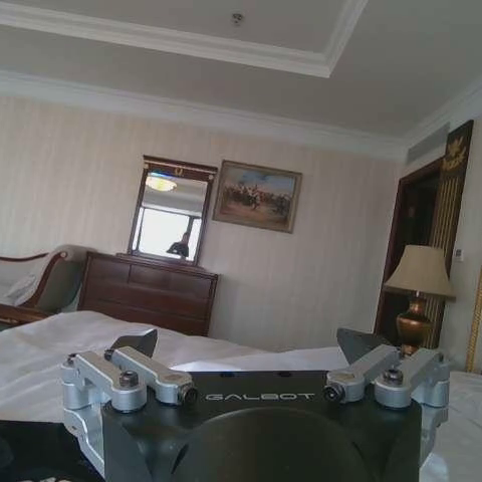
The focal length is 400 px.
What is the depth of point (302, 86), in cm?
307.3
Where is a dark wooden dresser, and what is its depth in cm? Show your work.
Position in the image: (130, 288)
Edge pixels: (84, 281), (212, 304)
Span in the image = √((212 - 84)² + (304 - 281)²) = 130 px
Physical span ≈ 108.8 cm
Distance from the camera = focal length · physical span / span in the image = 400 · 108.8 / 130 = 334.8 cm
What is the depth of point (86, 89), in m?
3.782
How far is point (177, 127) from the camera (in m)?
3.784
